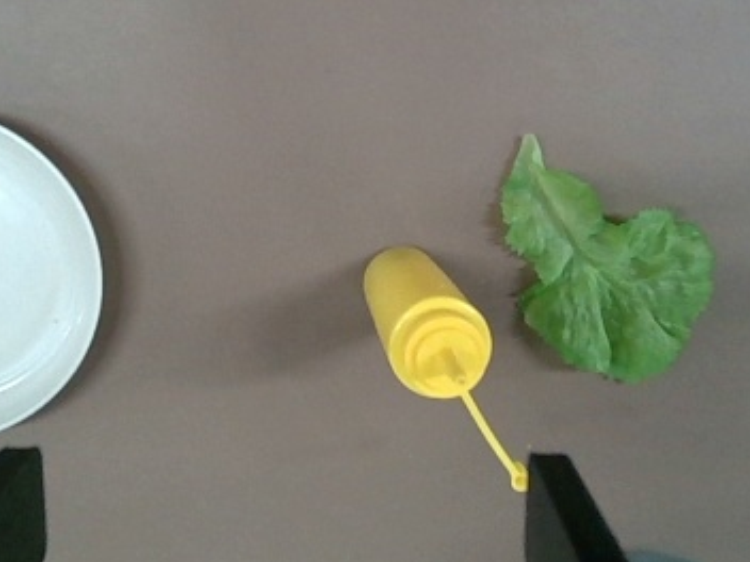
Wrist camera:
the green lettuce leaf lateral offset from the jaws: right: 18cm
the yellow squeeze bottle lateral offset from the jaws: right: 5cm
end effector advance needed to reach the green lettuce leaf: 34cm
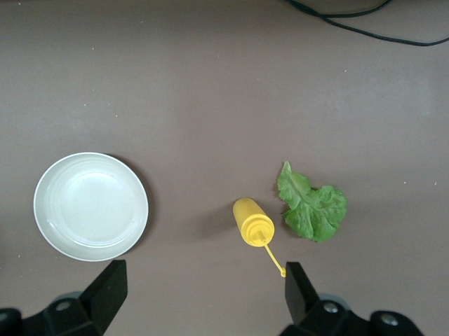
the green lettuce leaf lateral offset from the jaws: right: 18cm
the yellow squeeze bottle lateral offset from the jaws: right: 5cm
end effector advance needed to reach the yellow squeeze bottle: 21cm
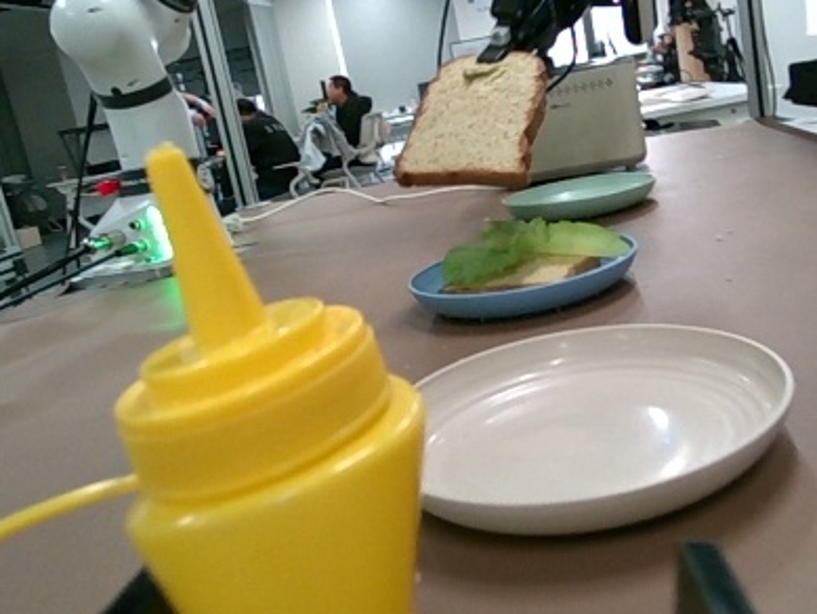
the mustard bottle lateral offset from the jaws: left: 2cm
the plate near (587, 427) lateral offset from the jaws: right: 5cm
end effector advance needed to reach the plate near (587, 427): 23cm
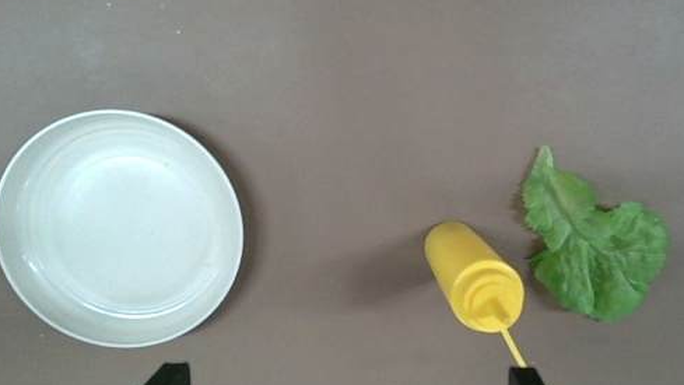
the yellow squeeze bottle lateral offset from the jaws: right: 7cm
the green lettuce leaf lateral offset from the jaws: right: 20cm
end effector advance needed to reach the green lettuce leaf: 31cm
